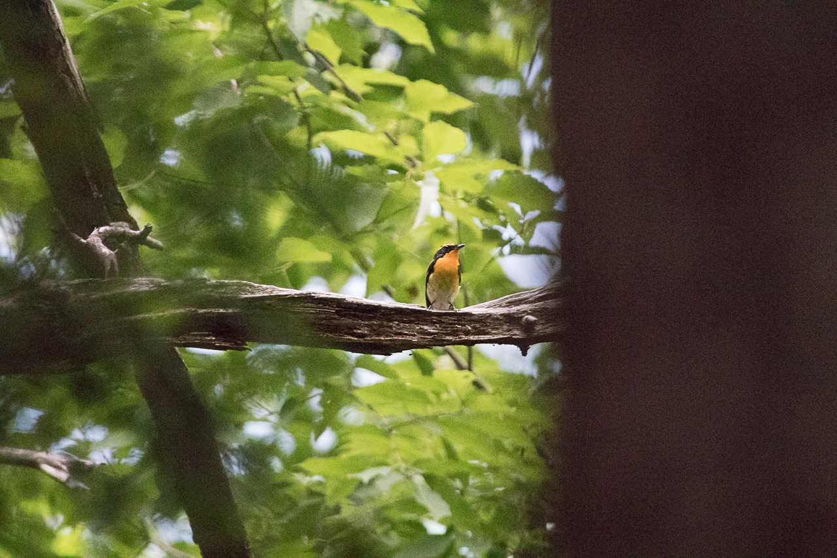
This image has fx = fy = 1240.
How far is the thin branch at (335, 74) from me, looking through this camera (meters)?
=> About 1.63 m
